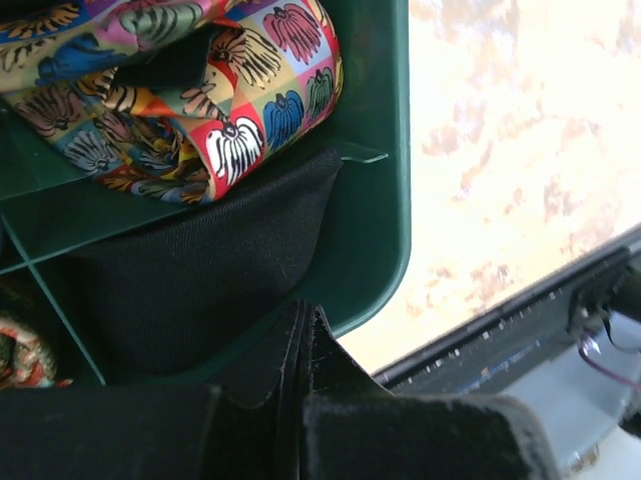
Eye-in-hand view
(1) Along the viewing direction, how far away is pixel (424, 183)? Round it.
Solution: 27 cm.
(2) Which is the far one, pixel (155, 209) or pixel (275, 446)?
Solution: Pixel (155, 209).
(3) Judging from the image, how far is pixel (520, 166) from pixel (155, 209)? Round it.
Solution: 30 cm.
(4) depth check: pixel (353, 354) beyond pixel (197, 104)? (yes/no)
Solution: Yes.
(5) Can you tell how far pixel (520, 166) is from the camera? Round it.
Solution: 32 cm.
